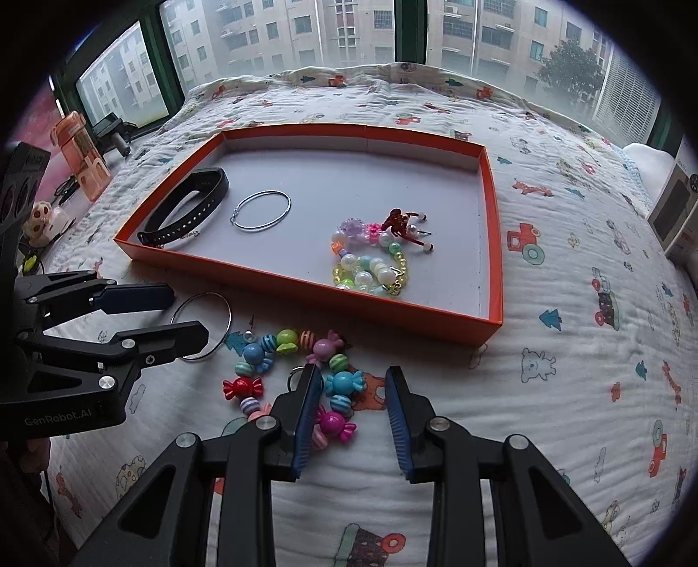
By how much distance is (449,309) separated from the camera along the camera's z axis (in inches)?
5.87

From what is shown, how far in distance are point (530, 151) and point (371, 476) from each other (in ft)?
1.289

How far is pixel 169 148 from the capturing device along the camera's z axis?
0.322 metres

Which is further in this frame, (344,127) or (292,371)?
(344,127)

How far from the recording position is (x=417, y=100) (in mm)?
329

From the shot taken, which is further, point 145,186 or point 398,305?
point 145,186

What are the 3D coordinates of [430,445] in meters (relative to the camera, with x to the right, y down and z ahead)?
(0.024, 0.044, 0.071)

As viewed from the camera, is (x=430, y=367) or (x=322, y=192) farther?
(x=322, y=192)

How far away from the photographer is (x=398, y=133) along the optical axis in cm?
22.0

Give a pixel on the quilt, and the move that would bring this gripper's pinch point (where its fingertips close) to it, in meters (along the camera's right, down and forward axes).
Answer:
[545,392], offset (0.110, 0.015, -0.012)

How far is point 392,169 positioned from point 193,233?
18.8cm

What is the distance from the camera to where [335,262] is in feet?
0.561

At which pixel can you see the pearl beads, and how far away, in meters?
(372, 262), 0.157 meters

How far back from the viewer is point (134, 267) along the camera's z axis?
18.9 centimetres

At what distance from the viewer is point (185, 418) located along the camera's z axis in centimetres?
12.2

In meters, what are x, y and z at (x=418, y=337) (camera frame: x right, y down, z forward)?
(0.037, 0.019, 0.142)

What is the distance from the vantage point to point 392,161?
23.2 centimetres

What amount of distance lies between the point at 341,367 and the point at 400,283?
60 mm

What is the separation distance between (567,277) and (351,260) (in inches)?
6.51

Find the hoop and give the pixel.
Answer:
(261,210)
